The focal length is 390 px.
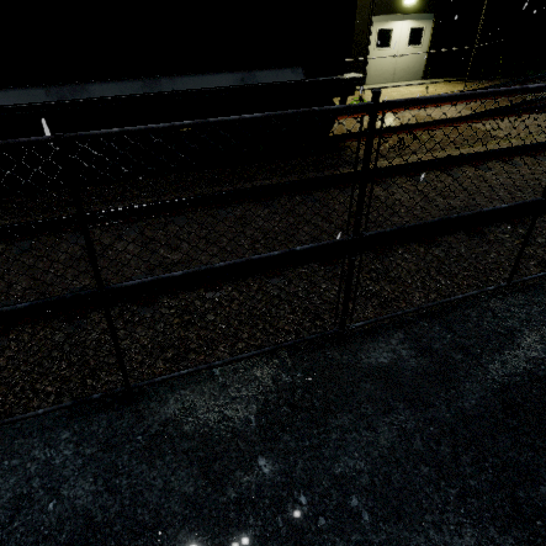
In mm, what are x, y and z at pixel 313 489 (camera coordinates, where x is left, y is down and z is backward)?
(-267, 1495, -2724)

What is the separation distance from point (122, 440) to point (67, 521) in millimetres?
607

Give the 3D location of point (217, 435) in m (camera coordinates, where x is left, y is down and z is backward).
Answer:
(0.44, 1.26, -2.99)

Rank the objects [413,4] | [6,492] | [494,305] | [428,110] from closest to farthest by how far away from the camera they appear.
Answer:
[6,492], [494,305], [428,110], [413,4]

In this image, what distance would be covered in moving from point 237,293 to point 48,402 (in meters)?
2.04

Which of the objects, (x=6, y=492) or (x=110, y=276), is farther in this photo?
(x=110, y=276)

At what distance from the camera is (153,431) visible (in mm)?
2993

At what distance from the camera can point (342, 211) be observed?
614 cm

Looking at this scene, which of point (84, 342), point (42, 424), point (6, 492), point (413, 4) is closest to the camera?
point (6, 492)

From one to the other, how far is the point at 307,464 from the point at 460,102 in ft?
43.5

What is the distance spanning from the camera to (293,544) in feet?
8.20

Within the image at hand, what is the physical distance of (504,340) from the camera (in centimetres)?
399

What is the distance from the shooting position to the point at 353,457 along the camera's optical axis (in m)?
2.90

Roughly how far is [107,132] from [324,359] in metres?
2.63

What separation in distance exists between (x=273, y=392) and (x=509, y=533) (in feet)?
6.00

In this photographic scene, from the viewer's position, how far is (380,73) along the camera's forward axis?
17.3 m

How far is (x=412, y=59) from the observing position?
57.8ft

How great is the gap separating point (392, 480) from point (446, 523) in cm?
40

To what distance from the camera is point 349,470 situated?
9.33ft

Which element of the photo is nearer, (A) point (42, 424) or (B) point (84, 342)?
(A) point (42, 424)

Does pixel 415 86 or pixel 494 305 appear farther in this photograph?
pixel 415 86

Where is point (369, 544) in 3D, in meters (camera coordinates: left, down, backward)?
(-0.60, 1.74, -2.57)

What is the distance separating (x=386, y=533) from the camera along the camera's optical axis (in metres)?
2.63
